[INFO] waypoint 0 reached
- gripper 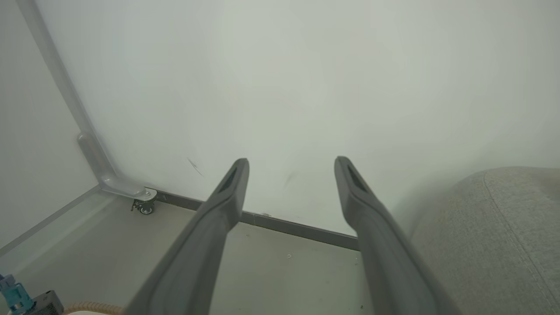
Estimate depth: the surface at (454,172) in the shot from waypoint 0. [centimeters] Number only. 36.5
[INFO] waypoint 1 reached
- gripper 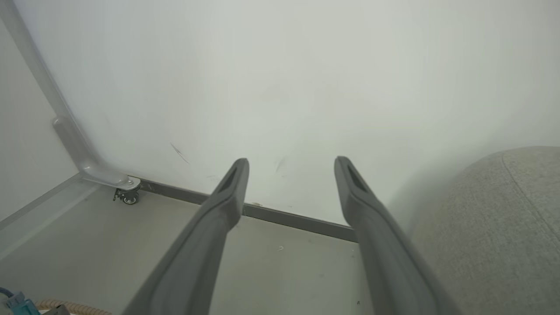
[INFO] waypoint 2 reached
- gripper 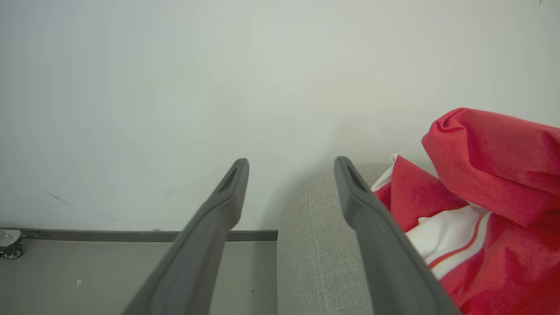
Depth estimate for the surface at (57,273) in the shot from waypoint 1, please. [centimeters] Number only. 45.4
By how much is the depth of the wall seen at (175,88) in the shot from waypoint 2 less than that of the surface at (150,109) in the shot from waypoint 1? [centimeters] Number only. 14.6
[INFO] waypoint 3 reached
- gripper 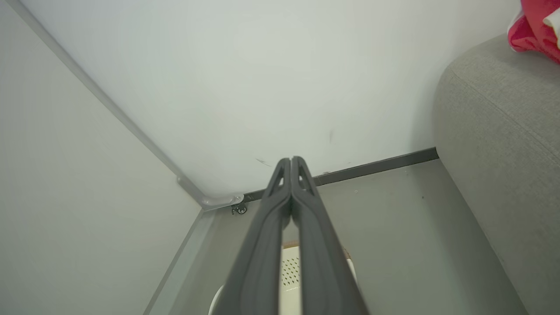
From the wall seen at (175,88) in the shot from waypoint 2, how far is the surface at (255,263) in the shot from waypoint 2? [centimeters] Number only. 46.8
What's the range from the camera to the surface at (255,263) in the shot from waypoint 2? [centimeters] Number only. 56.9
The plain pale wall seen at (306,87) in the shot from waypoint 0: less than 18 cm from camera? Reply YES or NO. NO
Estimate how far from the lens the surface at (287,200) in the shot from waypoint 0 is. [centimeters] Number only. 53.3
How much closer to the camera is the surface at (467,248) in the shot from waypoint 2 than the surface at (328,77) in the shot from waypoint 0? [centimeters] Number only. 20.2
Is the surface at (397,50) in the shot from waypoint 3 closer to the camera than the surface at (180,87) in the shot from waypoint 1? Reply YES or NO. NO
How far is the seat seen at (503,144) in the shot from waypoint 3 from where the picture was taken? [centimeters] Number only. 26.6
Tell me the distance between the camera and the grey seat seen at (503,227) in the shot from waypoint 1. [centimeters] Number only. 18.6
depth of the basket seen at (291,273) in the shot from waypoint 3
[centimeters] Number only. 52.6
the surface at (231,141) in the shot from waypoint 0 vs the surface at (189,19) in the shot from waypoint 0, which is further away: surface at (231,141) in the shot from waypoint 0
